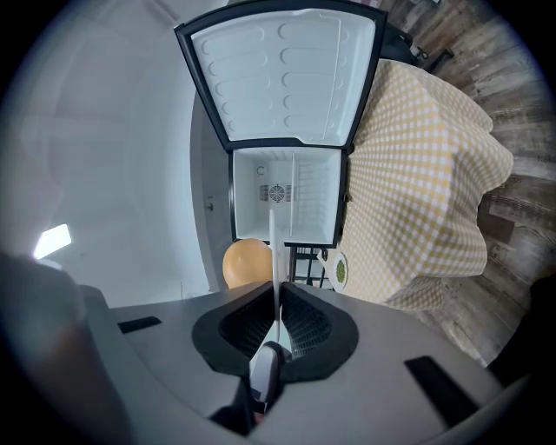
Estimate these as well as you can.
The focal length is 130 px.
Which one's nearer, the spot at pixel <273, 207> or the spot at pixel <274, 299>? Reply in plain English. That's the spot at pixel <274, 299>.
Estimate how far the spot at pixel <318, 171> lies from the spot at pixel <175, 315> in the physical scene. Reply in plain English. 73.1 centimetres or so.
What is the Euclidean distance between the spot at pixel <287, 156> and the spot at pixel <171, 255>? Reply in plain English. I get 214.8 centimetres.
Is the distance from the camera to the spot at pixel <318, 171> smaller than the distance from the camera to the spot at pixel <171, 255>? Write 1 for yes and 0 for no. 1
Compare the spot at pixel <373, 212> with the spot at pixel <287, 156>: which one is closer to the camera? Reply in plain English. The spot at pixel <373, 212> is nearer the lens.
how far away is the spot at pixel <175, 315> from the camera in this shot
Reply in plain English. Its depth is about 4.7 centimetres.
distance from the spot at pixel <274, 299> to the spot at pixel <273, 207>? Reply in plain English. roughly 65.6 centimetres
